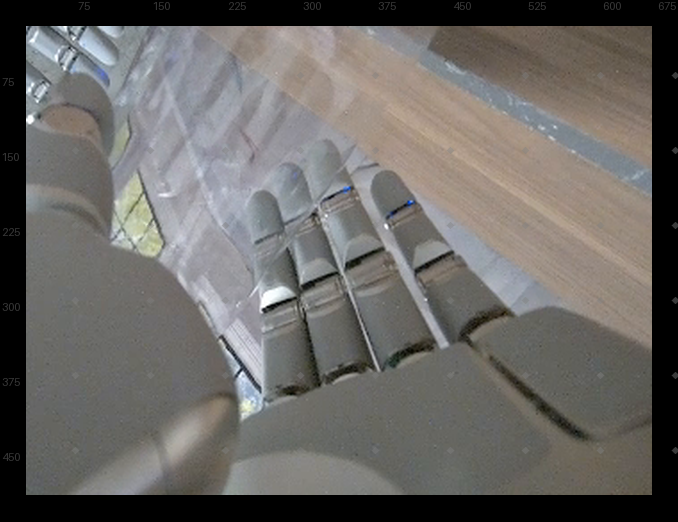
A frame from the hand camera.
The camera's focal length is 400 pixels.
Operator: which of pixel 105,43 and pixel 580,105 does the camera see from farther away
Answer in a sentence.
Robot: Of pixel 105,43 and pixel 580,105, the more remote from the camera is pixel 105,43.
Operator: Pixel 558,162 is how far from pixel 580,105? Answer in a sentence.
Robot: Going straight from pixel 580,105 to pixel 558,162 covers 5.0 centimeters.
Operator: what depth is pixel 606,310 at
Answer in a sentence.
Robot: Seen from the camera, pixel 606,310 lies at a depth of 36.1 centimeters.
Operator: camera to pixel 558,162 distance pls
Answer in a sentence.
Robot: Looking through the camera, pixel 558,162 is about 22.6 centimeters away.
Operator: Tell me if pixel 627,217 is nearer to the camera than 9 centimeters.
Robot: no
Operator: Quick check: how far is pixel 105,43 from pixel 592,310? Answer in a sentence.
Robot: A straight line from pixel 105,43 to pixel 592,310 would be 44.6 centimeters long.
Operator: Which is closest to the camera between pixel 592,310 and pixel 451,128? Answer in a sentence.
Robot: Of pixel 592,310 and pixel 451,128, the shallower in depth is pixel 451,128.
